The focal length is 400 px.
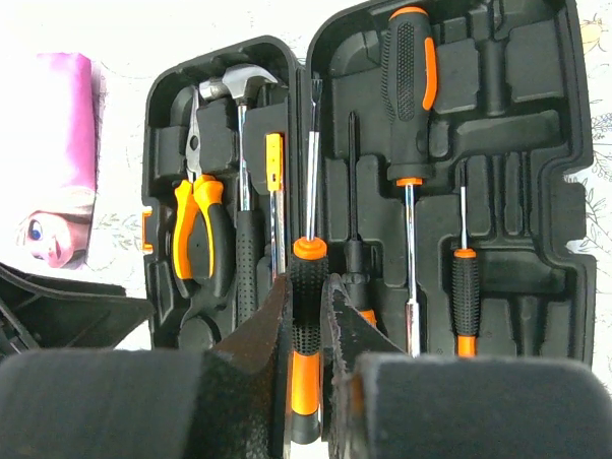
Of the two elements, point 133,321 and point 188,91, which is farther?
point 188,91

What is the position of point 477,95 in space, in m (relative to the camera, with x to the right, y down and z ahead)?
(0.091, -0.071, 0.210)

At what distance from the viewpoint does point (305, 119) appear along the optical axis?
0.255 m

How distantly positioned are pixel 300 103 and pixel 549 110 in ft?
0.463

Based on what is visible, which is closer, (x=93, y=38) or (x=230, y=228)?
(x=230, y=228)

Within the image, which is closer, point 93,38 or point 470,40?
point 470,40

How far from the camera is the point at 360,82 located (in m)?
0.252

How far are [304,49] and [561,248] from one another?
8.55 inches

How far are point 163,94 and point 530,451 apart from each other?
0.352m

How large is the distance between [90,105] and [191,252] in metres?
0.190

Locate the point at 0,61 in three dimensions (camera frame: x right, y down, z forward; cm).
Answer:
(-40.8, -22.5, 53.3)

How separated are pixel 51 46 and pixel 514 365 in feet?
1.927

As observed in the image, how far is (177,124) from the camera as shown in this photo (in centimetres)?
33.0

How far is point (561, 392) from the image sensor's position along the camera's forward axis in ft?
0.103

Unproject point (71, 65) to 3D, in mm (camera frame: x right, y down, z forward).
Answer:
(-227, -159, 385)

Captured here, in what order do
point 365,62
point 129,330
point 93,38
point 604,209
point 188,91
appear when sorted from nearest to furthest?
1. point 604,209
2. point 365,62
3. point 129,330
4. point 188,91
5. point 93,38

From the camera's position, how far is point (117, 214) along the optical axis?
404 mm

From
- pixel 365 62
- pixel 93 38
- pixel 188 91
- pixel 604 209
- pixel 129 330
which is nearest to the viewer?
pixel 604 209

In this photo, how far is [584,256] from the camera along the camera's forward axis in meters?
0.179

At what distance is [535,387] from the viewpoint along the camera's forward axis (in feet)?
0.104

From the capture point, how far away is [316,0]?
28.9 centimetres

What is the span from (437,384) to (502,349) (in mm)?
198

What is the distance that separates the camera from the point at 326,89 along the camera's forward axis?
258 millimetres
